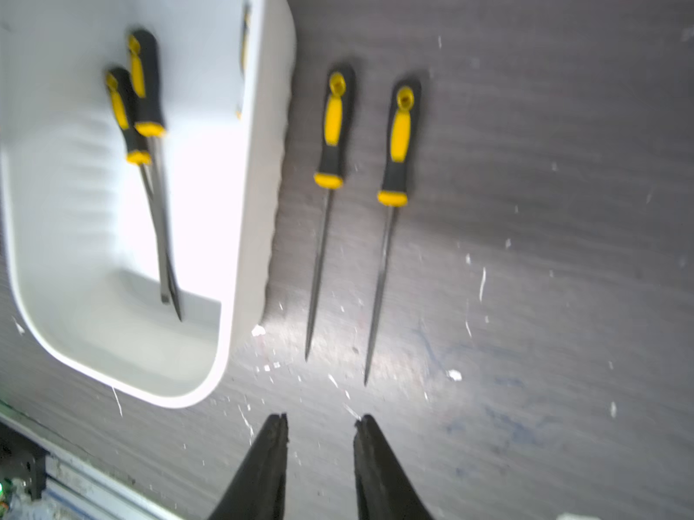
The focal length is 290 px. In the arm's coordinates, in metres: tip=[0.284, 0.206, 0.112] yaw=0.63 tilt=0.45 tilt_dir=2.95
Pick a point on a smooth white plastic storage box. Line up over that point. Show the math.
Smooth white plastic storage box: at (76, 213)
Where the gripper would land: (375, 323)
Offset right in the image ≈ -0.206 m
Offset up in the image ≈ 0.066 m
Image right, in the arm's axes = (cos(yaw), sin(yaw)) = (cos(0.63), sin(0.63)) = (0.808, 0.589)
Image up, in the arm's axes = (-sin(yaw), cos(yaw)) = (-0.589, 0.808)
Move = offset right × image right + offset up × image up = -0.206 × (0.808, 0.589) + 0.066 × (-0.589, 0.808) = (-0.205, -0.068) m
New position = tip + move = (0.284, 0.206) + (-0.205, -0.068) = (0.079, 0.138) m
Distance to move = √((-0.205)² + (-0.068)²) = 0.216 m
Lined up to begin with (within 0.02 m)? 0.216 ≥ 0.02, so no
